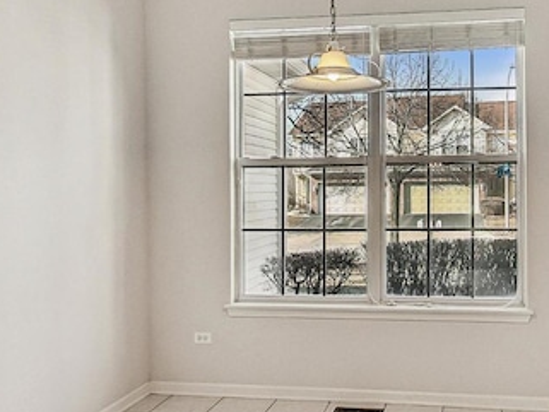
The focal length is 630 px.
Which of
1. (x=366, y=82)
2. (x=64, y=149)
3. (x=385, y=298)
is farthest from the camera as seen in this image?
(x=385, y=298)

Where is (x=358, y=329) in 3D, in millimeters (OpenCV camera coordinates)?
(564, 822, 4174)

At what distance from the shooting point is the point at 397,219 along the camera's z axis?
4.21m

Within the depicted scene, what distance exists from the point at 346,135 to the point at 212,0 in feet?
4.29

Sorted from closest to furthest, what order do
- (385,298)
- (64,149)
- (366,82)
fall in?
(366,82) → (64,149) → (385,298)

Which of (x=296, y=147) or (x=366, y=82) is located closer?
(x=366, y=82)

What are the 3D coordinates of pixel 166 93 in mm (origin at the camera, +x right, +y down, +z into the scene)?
(-739, -785, 4500)

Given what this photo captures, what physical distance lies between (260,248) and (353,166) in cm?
87

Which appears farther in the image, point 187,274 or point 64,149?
point 187,274

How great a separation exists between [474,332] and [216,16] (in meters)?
2.75

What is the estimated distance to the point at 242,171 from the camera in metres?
4.47

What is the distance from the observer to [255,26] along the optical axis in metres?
4.36

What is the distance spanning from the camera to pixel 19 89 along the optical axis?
10.6ft

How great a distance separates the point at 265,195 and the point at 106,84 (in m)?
1.26

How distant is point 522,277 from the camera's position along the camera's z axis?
395 centimetres

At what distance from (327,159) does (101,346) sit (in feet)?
6.13

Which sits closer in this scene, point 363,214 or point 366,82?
point 366,82

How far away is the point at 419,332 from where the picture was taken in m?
4.06

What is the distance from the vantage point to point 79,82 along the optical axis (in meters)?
3.74

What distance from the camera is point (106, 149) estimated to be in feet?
13.2

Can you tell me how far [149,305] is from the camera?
14.8 feet

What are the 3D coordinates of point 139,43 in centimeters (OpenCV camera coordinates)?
(-92, -111, 446)

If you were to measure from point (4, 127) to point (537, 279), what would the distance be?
315 centimetres
